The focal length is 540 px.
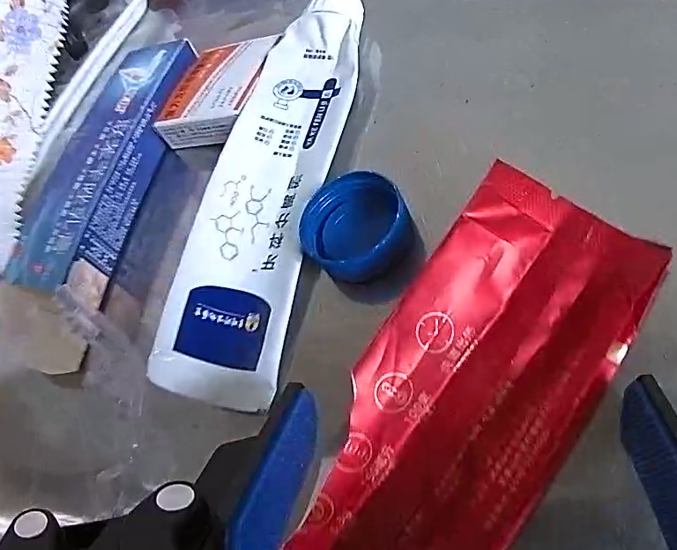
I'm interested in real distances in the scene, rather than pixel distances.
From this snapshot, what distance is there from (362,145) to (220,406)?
0.321 feet

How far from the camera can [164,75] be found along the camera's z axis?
22.0cm

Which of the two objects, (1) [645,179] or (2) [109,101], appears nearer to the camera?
(1) [645,179]

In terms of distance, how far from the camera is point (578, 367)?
0.113m

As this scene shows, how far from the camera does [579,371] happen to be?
0.368 ft

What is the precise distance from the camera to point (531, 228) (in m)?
0.127

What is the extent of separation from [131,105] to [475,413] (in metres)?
0.188

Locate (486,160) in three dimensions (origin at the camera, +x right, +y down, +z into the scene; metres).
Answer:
(0.045, -0.035, 0.160)

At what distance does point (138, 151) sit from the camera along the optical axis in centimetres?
21.2

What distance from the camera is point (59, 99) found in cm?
27.4

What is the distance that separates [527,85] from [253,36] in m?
0.151

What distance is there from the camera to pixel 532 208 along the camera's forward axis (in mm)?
129

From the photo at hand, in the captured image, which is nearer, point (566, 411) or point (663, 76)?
point (566, 411)

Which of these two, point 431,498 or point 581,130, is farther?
point 581,130

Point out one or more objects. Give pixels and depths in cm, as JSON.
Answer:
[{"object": "red foil wrapper", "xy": [474, 445], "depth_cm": 11.4}, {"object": "blue bottle cap", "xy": [360, 223], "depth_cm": 15.7}]

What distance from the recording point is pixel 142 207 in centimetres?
21.9

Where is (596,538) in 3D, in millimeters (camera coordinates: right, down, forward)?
(53, 60, 99)

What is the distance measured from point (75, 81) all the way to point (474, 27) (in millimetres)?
231
